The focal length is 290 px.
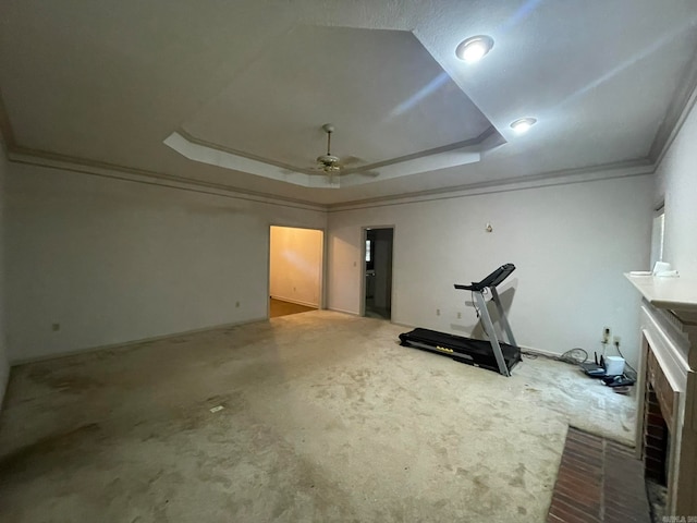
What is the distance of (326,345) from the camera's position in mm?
4230

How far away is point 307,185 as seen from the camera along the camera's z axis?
4.86 metres

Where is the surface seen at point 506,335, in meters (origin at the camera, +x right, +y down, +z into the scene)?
(2.30, 1.07, 4.16)

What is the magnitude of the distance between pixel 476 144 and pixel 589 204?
168 cm

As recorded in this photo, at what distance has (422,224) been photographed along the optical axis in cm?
518

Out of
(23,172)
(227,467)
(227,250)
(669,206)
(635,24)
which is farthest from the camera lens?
(227,250)

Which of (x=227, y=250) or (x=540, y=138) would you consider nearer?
(x=540, y=138)

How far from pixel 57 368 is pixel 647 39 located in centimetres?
565

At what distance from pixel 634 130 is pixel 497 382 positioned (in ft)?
8.83

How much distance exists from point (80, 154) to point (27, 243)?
4.00 feet

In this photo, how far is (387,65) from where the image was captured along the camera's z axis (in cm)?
199

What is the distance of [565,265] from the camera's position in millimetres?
3768

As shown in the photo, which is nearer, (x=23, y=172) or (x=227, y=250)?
(x=23, y=172)

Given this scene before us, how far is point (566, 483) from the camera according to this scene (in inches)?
69.9

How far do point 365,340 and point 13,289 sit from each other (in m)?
4.41

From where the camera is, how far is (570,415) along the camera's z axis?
252 centimetres

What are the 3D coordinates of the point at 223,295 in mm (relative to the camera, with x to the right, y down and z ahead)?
(-2236, 615, 5137)

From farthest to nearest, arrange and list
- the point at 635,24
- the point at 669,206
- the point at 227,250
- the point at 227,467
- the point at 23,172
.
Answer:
1. the point at 227,250
2. the point at 23,172
3. the point at 669,206
4. the point at 227,467
5. the point at 635,24

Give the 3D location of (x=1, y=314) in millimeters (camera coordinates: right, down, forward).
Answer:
(-3256, 496, 2689)

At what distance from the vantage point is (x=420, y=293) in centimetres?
521

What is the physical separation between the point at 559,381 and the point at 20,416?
5077 millimetres

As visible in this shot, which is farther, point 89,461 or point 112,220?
point 112,220

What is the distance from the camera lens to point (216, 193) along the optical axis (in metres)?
4.95
